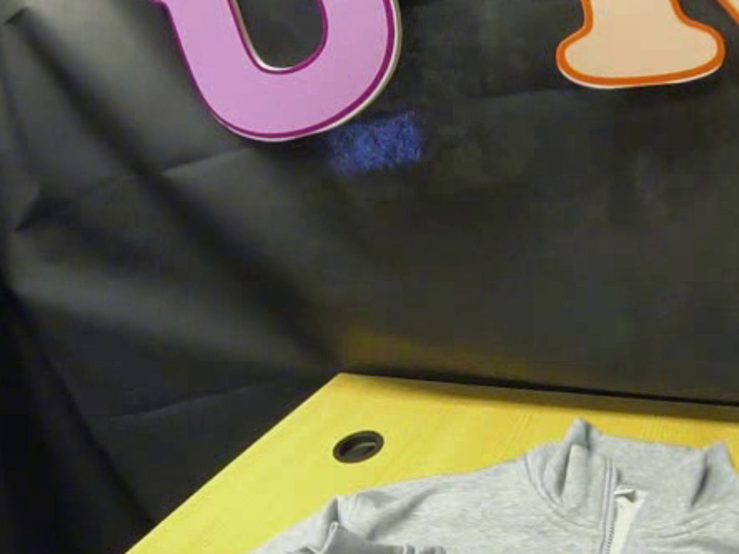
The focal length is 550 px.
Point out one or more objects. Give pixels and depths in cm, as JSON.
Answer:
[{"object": "bunched sleeve", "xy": [340, 551], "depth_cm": 31.4}]

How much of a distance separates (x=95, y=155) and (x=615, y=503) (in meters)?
0.684

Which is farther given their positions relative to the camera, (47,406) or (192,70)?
(47,406)

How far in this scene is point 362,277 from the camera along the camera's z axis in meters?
0.534

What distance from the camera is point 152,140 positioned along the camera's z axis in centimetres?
55.1

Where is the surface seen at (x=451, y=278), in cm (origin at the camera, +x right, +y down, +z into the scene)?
(7.4, 0.1, 48.4)

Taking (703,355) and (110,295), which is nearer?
(703,355)

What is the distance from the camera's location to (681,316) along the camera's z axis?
0.377 metres

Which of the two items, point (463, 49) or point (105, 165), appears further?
point (105, 165)

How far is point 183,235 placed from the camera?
1.961ft

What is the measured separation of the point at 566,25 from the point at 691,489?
0.393 meters

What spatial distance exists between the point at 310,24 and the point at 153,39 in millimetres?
200

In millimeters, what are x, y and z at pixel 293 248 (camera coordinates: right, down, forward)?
(-79, -35, 557)

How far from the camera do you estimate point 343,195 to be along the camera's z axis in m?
0.501

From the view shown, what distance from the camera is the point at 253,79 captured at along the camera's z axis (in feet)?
1.551

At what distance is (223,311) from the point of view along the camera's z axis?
0.631m

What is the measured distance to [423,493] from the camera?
0.400m

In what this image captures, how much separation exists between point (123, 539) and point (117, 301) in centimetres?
48.3
